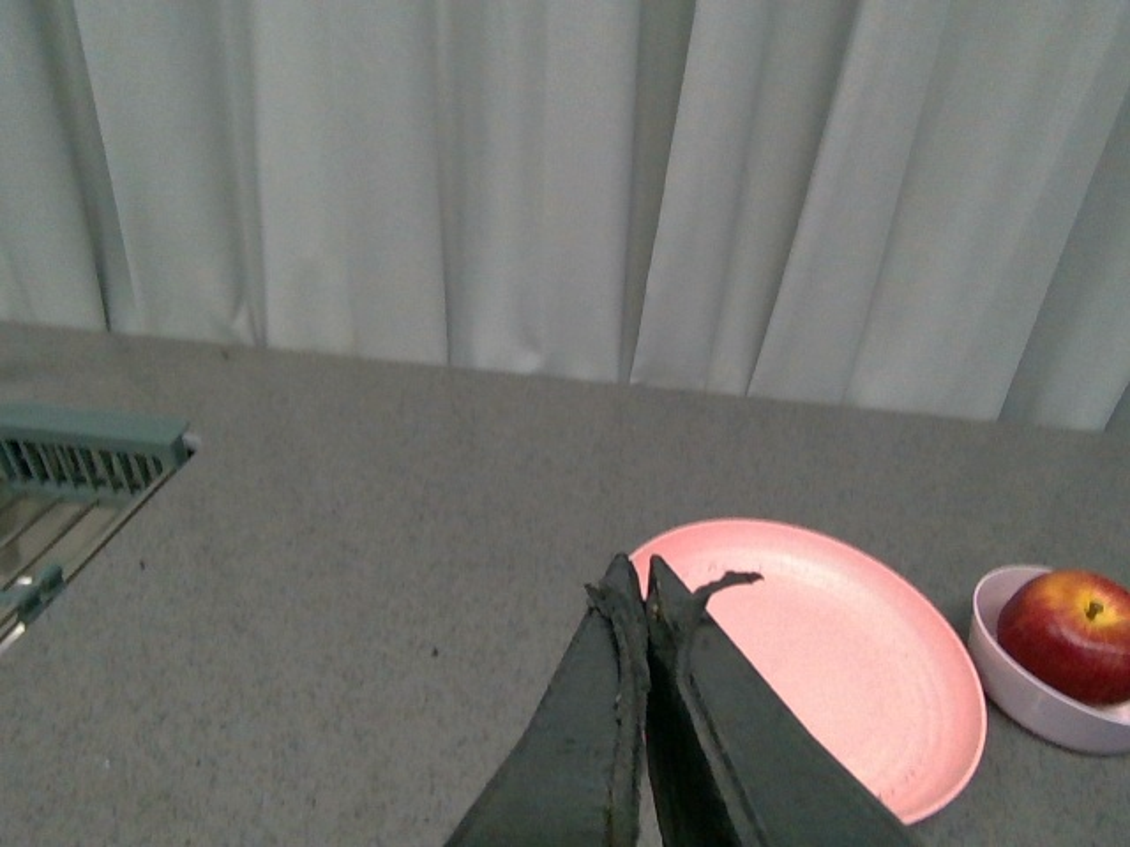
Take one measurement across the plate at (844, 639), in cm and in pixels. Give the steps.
Physical size: about 21.5 cm
Edges: (708, 522), (975, 765)
Size in pixels = sqrt((975 - 708)^2 + (765 - 522)^2) = 361 px
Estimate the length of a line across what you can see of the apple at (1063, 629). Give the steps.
Physical size: about 7.2 cm
Edges: (1063, 570), (1063, 692)
Size in pixels = 692 - 570 = 122 px
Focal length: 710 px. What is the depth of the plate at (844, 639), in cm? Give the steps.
Distance from the camera = focal length * physical size / size in pixels = 710 * 21.5 / 361 = 42.3 cm
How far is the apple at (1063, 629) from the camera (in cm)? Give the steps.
Distance from the camera = focal length * physical size / size in pixels = 710 * 7.2 / 122 = 41.9 cm
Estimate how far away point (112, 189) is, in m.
0.72
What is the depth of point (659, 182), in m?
0.66
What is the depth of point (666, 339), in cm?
72.1
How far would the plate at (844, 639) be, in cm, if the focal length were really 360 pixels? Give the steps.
Distance from the camera = focal length * physical size / size in pixels = 360 * 21.5 / 361 = 21.4 cm
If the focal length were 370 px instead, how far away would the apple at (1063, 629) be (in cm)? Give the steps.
Distance from the camera = focal length * physical size / size in pixels = 370 * 7.2 / 122 = 21.8 cm
